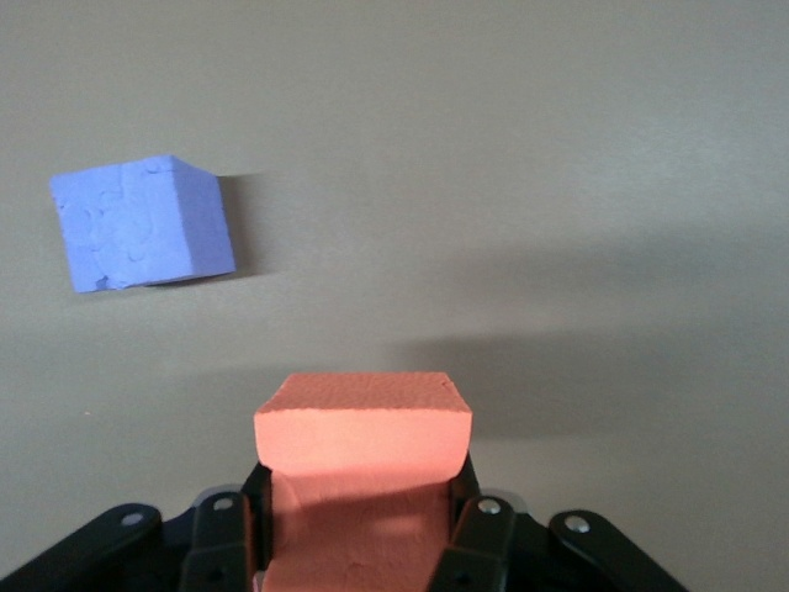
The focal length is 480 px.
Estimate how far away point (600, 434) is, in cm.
29.4
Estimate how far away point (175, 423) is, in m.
0.299
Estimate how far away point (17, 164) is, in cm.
28.6
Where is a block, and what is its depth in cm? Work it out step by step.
Location: (143, 222)
Endpoints: (131, 162), (153, 283)
Apparent span = √((153 - 131)² + (283 - 162)²) = 123 px
Actual span ≈ 5.9 cm
Depth = focal length × actual span / apparent span = 480 × 5.9 / 123 = 23.0 cm
